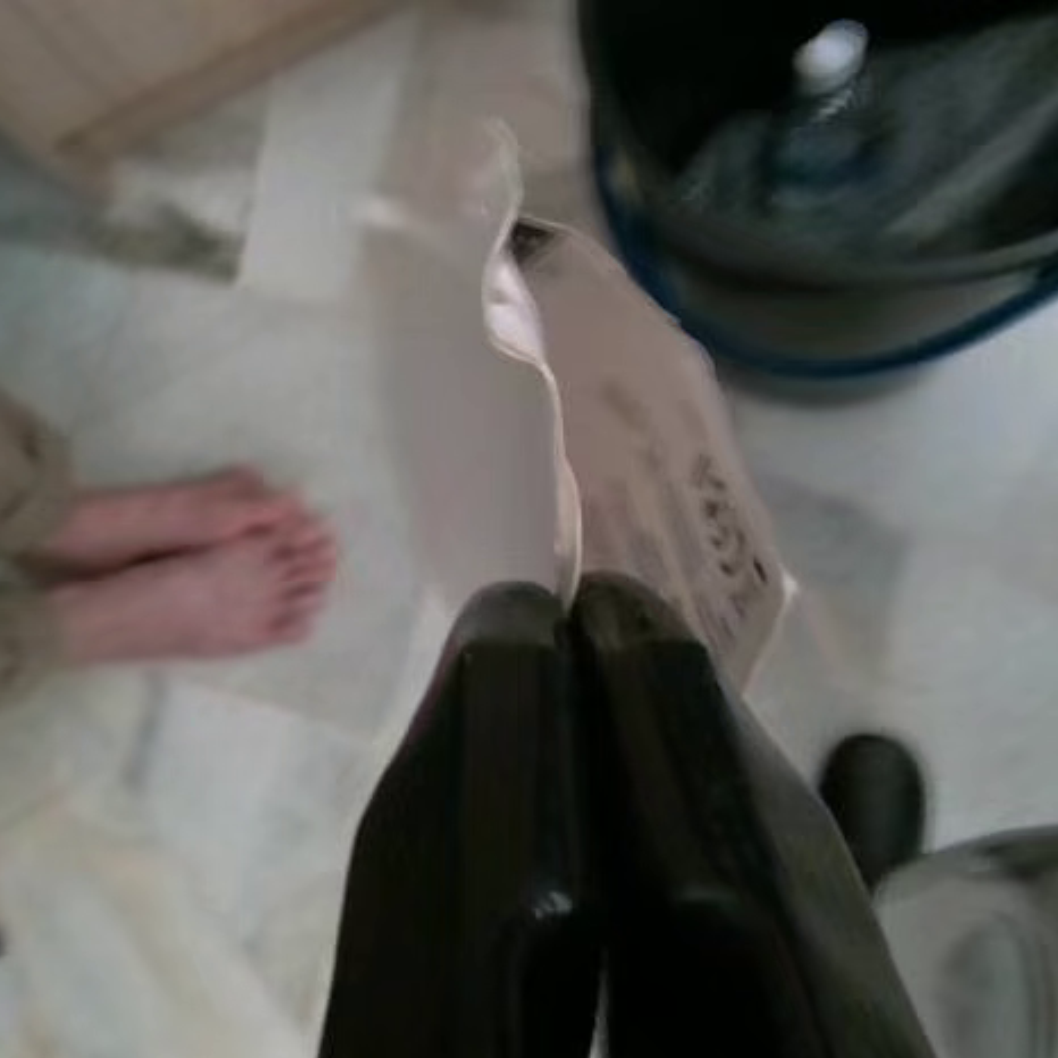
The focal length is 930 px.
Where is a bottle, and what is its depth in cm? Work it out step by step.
Position in the image: (823, 148)
Opposite edges: (780, 117), (878, 124)
Size in the image = √((878 - 780)² + (124 - 117)²) = 98 px
Actual size ≈ 6.6 cm
Distance = focal length · actual size / size in the image = 930 · 6.6 / 98 = 62.6 cm
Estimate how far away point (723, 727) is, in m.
0.066
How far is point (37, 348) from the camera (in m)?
0.887
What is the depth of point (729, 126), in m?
0.669
